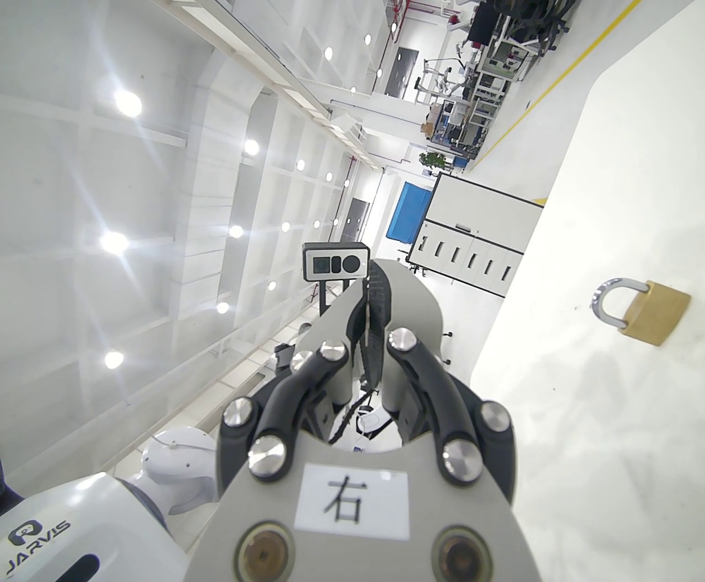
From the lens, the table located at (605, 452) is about 0.202 metres away.
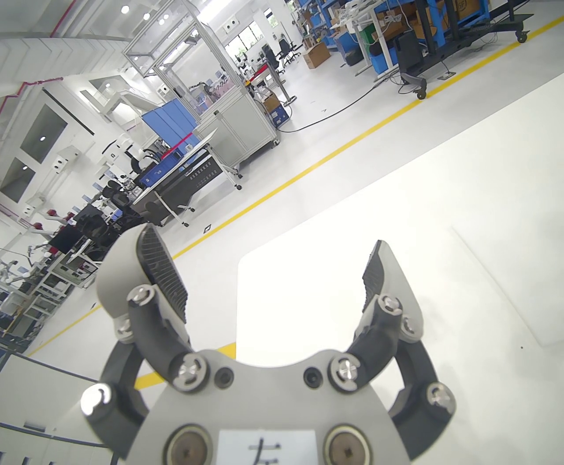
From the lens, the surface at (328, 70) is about 4.166 metres away.
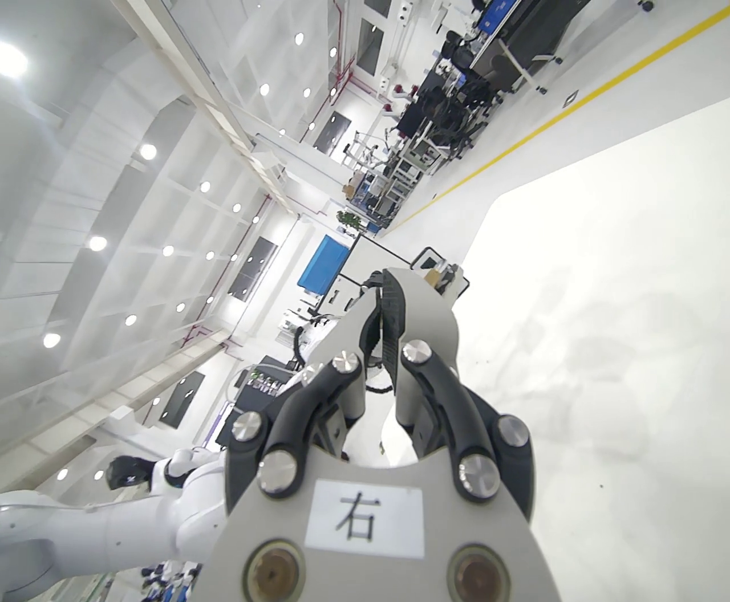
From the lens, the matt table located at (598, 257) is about 0.301 metres away.
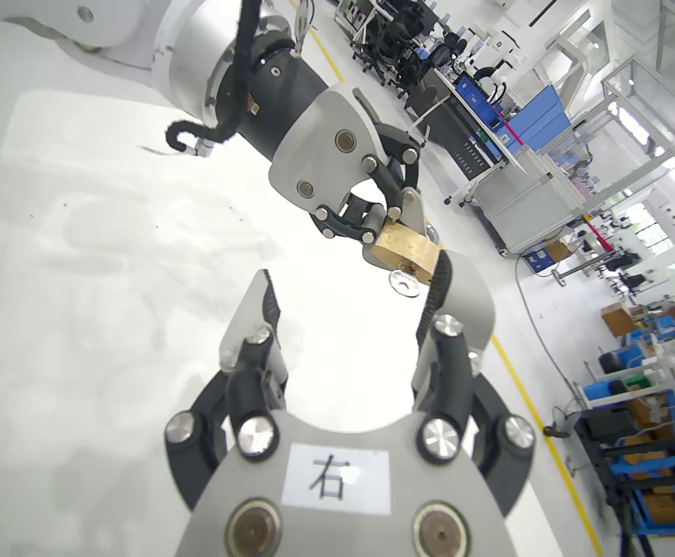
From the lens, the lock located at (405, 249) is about 0.163 metres away.
